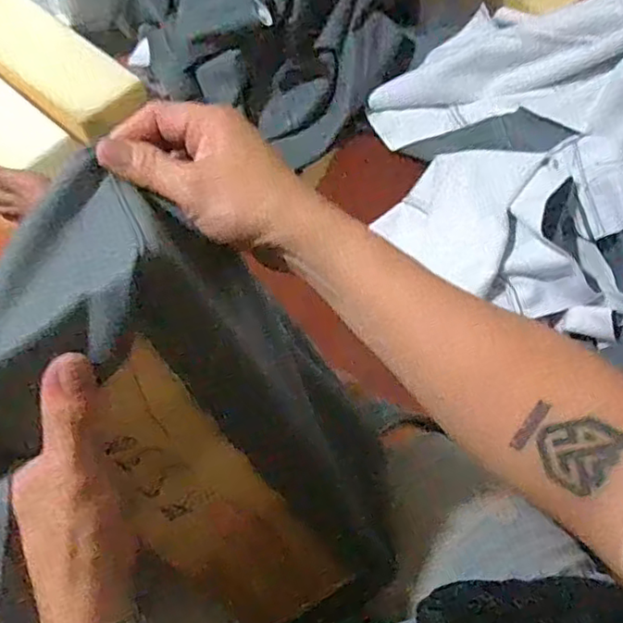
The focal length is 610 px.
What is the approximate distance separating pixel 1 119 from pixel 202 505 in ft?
2.564

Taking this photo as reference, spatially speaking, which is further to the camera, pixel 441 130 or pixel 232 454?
pixel 441 130

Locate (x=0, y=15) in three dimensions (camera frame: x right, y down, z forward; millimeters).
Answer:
(-452, -433, 1032)

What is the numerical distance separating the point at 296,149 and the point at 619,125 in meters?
0.508

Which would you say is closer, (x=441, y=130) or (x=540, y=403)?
(x=540, y=403)

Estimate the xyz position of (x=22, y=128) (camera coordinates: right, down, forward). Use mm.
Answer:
(-401, -254, 968)

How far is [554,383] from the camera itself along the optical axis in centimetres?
31.6

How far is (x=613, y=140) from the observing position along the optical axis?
2.468ft

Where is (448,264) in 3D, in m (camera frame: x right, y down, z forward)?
(0.199, -0.063, 0.861)

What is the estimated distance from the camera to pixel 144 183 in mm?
387

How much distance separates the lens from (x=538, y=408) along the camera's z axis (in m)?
0.314

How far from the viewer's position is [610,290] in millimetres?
754

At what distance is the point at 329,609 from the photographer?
0.501 m

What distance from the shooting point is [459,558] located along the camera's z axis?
0.502 m

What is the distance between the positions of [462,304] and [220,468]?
188 mm

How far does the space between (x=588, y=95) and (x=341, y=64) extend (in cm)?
39.7

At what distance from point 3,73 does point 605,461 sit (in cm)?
100.5

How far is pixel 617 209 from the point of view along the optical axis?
746 mm

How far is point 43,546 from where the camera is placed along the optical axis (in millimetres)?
322

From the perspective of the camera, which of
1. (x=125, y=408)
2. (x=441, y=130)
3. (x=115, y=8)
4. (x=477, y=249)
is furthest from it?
(x=115, y=8)

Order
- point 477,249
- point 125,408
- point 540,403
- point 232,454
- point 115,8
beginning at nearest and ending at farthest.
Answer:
1. point 540,403
2. point 125,408
3. point 232,454
4. point 477,249
5. point 115,8

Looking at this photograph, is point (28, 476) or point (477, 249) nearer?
point (28, 476)

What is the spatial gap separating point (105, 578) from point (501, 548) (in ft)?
1.052
